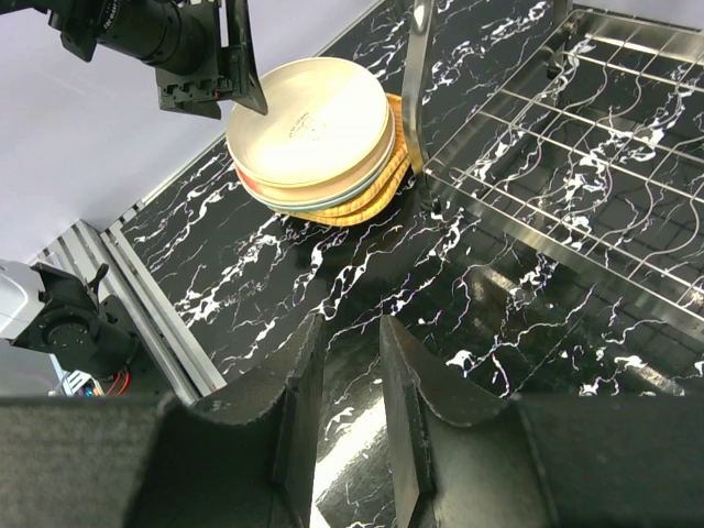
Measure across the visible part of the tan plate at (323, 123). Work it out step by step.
True size ~ 19.8 cm
Opposite edges: (229, 146), (386, 97)
Size in the image = sqrt((386 - 229)**2 + (146 - 97)**2) = 164 px
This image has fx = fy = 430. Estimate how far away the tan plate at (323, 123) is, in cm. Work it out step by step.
Depth = focal length * true size / size in the image = 430 * 19.8 / 164 = 51.9 cm
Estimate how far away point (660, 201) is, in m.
0.432
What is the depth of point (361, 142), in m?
0.512
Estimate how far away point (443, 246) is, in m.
0.483
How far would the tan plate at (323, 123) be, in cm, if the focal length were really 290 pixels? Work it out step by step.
Depth = focal length * true size / size in the image = 290 * 19.8 / 164 = 35.0 cm
